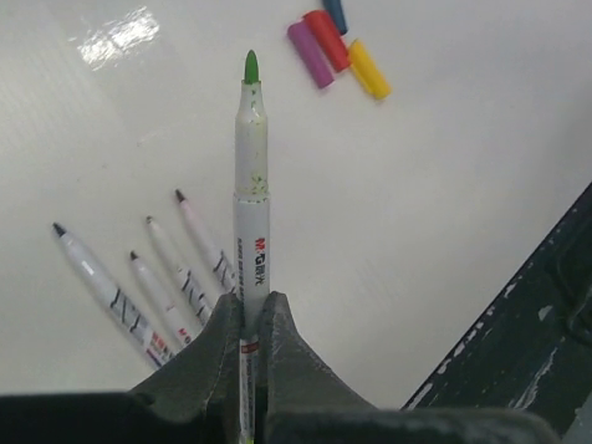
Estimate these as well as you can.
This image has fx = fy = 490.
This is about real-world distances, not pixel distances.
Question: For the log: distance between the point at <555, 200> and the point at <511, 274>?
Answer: 9.0 cm

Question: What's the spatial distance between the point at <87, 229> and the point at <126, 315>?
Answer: 4.4 cm

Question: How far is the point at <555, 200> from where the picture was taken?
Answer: 41.1 cm

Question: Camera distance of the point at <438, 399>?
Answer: 31.2 cm

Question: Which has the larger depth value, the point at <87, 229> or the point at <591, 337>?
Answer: the point at <591, 337>

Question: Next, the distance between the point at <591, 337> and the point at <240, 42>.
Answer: 35.2 cm

